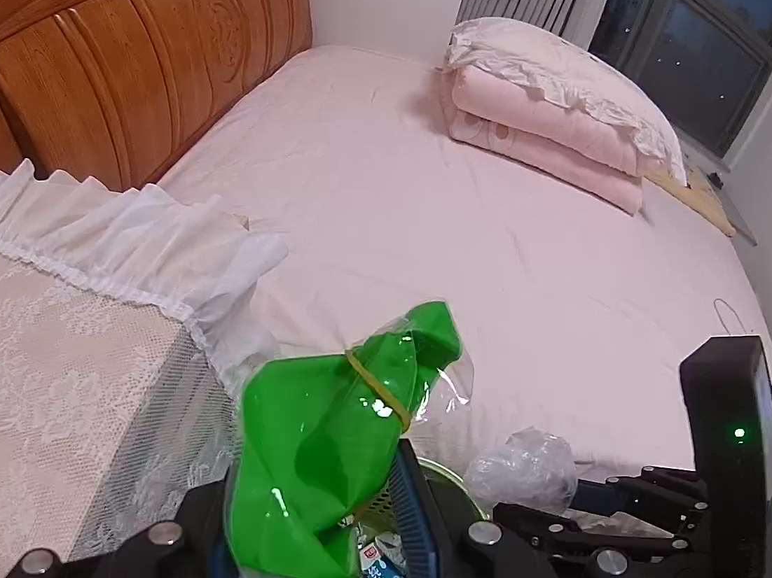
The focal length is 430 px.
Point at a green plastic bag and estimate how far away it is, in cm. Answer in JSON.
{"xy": [320, 427], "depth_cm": 10.9}
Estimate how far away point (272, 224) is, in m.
0.78
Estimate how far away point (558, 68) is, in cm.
82.3
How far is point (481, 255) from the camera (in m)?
0.80
